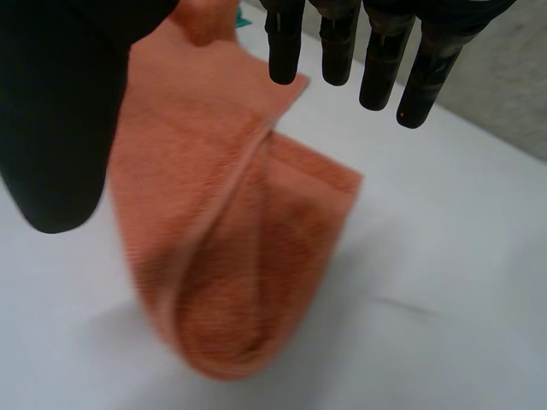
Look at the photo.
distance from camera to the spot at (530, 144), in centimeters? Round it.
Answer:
55
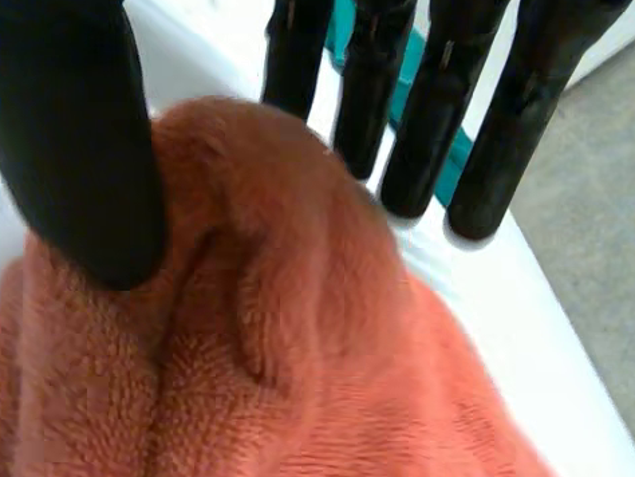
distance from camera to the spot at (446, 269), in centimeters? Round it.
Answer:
43
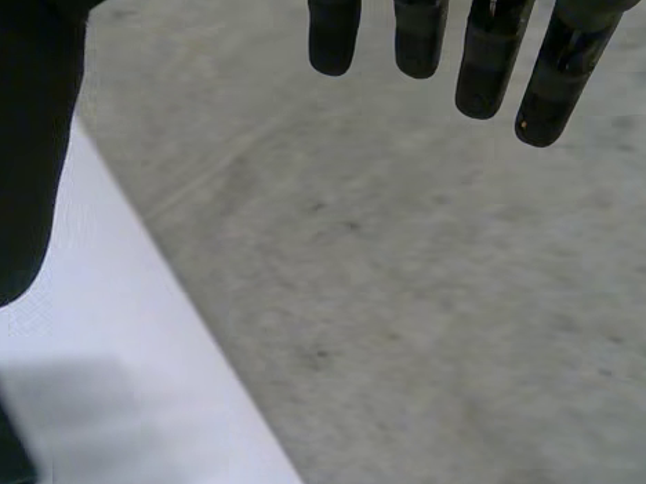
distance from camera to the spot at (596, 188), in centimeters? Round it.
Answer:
46
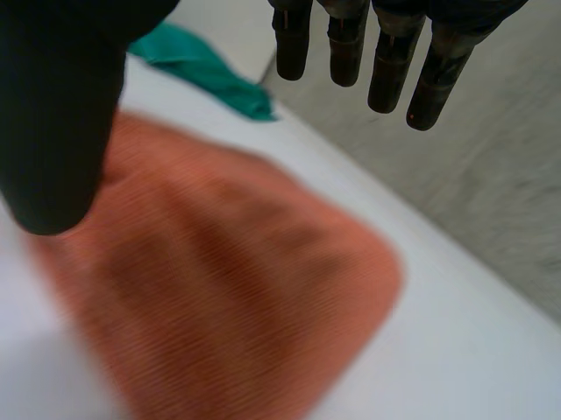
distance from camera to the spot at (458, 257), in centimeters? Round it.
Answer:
57
